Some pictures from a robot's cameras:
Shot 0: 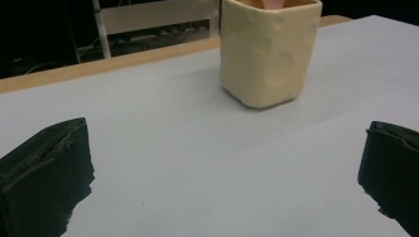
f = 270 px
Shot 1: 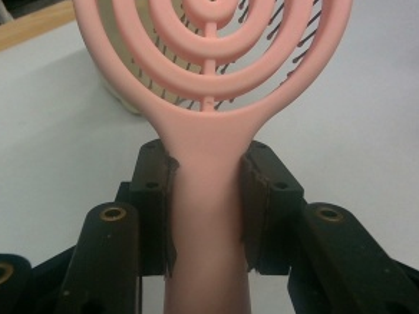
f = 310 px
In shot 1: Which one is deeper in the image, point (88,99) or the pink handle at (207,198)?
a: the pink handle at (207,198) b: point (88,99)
b
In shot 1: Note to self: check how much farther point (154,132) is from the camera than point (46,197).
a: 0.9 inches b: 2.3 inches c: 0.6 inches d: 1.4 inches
d
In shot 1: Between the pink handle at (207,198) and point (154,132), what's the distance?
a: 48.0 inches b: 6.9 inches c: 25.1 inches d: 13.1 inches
b
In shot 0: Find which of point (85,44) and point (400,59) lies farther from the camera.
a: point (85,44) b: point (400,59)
a
